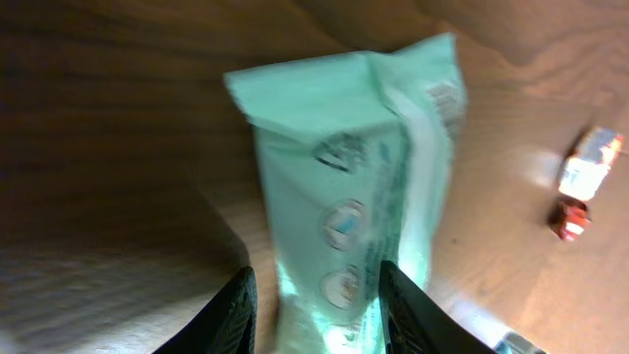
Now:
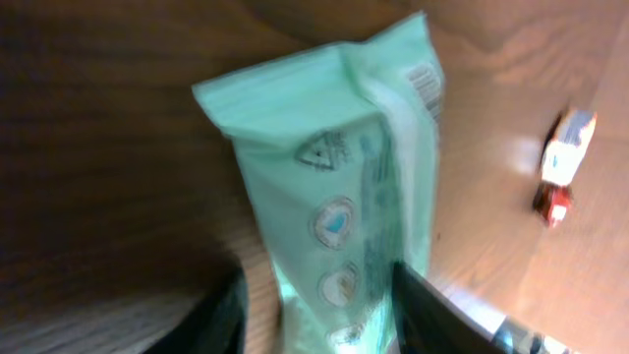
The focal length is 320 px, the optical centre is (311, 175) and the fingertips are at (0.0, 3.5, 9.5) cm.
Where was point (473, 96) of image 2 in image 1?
[500, 107]
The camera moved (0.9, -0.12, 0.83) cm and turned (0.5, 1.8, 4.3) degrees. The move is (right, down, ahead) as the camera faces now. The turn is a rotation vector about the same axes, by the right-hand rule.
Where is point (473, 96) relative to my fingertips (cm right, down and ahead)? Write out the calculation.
Match in image 1: (500, 107)
Lens distortion: small
With the camera's turn undone = (500, 107) rotated by (-0.5, -1.8, -4.3) degrees = (481, 98)
Parallax in x = 481 - 473 = 8 px, too small to triangulate
Depth ≈ 18.4 cm
Right of the camera = (x - centre x) · depth / focal length = (473 - 311) · 18.4 / 320 = 9.3 cm
Down from the camera = (y - centre y) · depth / focal length = (96 - 175) · 18.4 / 320 = -4.5 cm
Offset = (right, down, depth) - fingertips = (9.3, -4.5, 18.4) - (0.0, 3.5, 9.5) = (9.3, -8.0, 8.9) cm
If I closed now, would that point be between the fingertips? no
